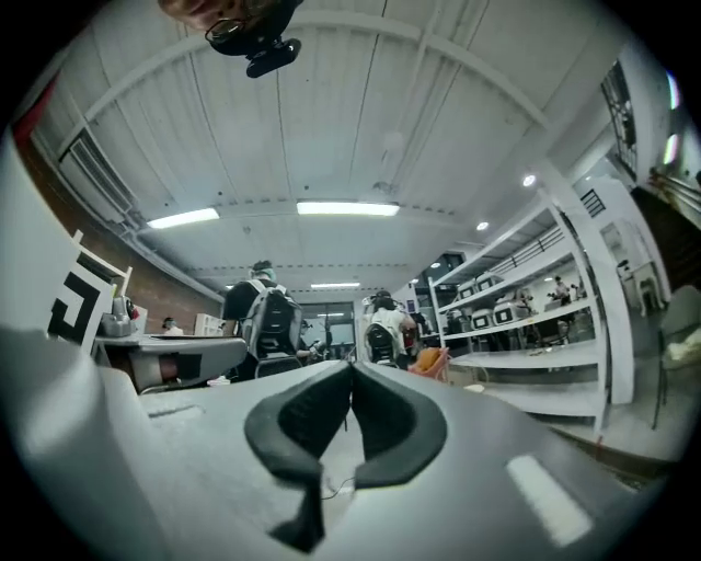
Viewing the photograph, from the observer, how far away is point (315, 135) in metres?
1.326

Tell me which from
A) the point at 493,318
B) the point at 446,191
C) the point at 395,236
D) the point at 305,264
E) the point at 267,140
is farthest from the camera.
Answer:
the point at 305,264

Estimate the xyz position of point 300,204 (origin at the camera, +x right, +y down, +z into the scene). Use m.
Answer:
(-0.558, -0.824, 1.708)

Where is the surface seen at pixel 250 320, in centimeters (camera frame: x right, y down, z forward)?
(-59.9, 25.4, 87.9)

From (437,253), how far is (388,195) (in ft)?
6.508

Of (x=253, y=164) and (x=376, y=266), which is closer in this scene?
(x=253, y=164)

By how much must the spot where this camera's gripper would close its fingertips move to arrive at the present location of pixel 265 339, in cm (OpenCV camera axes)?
(-51.3, 32.1, 80.3)

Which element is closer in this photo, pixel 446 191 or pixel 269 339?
pixel 269 339

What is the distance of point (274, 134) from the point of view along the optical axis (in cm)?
123.9

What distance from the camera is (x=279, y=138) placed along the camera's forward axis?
1294 millimetres

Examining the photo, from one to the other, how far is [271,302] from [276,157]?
1613 mm

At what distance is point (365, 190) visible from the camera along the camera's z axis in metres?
2.046

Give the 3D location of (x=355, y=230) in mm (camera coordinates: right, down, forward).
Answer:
(84, -839, 2844)

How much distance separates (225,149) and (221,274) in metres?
3.388

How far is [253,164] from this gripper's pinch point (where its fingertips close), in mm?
2228

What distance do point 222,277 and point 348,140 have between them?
4.395 meters

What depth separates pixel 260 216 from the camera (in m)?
2.048

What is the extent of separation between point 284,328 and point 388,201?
2.155 m

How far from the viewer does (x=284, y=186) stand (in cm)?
186.8

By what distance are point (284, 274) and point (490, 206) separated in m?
4.605

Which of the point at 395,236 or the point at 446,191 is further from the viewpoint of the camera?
the point at 395,236

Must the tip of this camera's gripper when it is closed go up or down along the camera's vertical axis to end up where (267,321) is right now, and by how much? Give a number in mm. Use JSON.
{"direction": "down", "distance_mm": 210}

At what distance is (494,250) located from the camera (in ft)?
5.096

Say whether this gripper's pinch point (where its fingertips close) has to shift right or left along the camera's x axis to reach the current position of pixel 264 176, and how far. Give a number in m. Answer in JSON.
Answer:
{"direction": "left", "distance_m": 1.036}

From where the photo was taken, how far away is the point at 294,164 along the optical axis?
1.607 metres

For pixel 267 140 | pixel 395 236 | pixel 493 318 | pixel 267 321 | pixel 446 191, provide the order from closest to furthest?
pixel 267 321
pixel 267 140
pixel 493 318
pixel 446 191
pixel 395 236

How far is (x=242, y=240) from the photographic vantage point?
9.002ft
